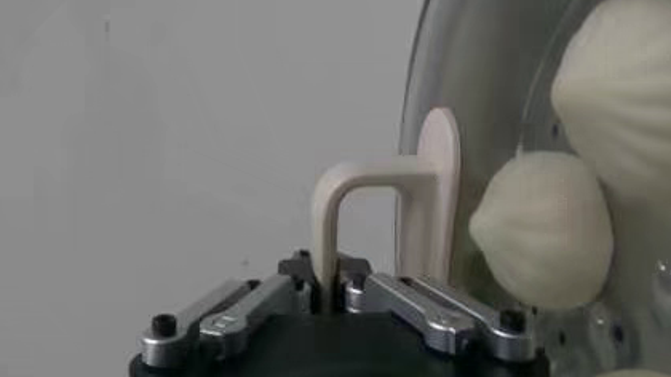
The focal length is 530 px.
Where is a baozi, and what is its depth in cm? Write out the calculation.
Position in the image: (539, 222)
Endpoints: (508, 163), (587, 302)
Apparent size = sqrt((587 - 508)^2 + (302 - 163)^2) = 160 px
True size ≈ 7.3 cm
Distance = focal length * true size / apparent size = 530 * 7.3 / 160 = 24.2 cm
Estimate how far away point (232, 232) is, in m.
0.519
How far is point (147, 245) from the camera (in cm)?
51.6
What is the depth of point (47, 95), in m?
0.499
